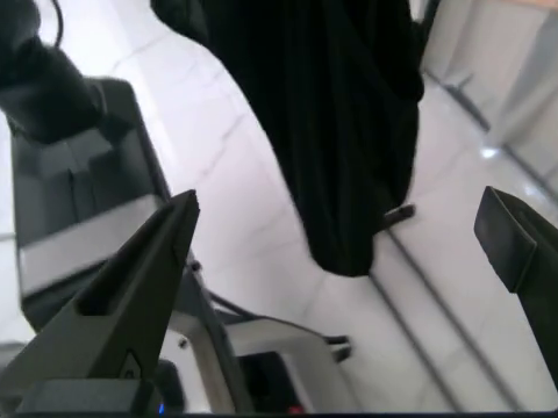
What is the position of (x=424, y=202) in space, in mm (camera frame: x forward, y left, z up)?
(1336, -535, 22)

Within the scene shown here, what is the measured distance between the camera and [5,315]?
1196 mm

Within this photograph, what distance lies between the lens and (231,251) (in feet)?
4.19

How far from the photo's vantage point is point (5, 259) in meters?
1.31

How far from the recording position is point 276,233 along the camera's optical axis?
51.28 inches

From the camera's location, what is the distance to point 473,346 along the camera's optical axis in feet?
3.44

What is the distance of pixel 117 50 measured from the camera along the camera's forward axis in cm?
196.0

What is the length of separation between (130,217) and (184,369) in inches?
6.22

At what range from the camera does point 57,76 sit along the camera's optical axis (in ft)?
1.32

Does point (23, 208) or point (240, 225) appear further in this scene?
point (240, 225)

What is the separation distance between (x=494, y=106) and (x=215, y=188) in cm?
115.7

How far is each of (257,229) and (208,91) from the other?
2.553ft

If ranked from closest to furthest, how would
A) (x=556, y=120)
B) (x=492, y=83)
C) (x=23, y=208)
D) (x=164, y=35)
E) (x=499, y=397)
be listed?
1. (x=23, y=208)
2. (x=499, y=397)
3. (x=556, y=120)
4. (x=492, y=83)
5. (x=164, y=35)

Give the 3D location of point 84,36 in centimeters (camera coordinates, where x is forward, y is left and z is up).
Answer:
(204.9, 101.7, 90.7)

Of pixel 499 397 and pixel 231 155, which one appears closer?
pixel 499 397

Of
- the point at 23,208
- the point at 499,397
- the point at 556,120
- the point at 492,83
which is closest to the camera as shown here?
the point at 23,208

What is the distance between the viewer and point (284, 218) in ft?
4.38

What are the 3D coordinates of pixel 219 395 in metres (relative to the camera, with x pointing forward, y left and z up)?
(0.297, 0.046, -0.147)

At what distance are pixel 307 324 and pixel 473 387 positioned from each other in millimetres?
494

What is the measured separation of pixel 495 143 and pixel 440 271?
24.11 inches

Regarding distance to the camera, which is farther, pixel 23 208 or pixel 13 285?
pixel 13 285

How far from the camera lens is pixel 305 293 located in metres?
1.18

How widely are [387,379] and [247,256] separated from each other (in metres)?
0.57
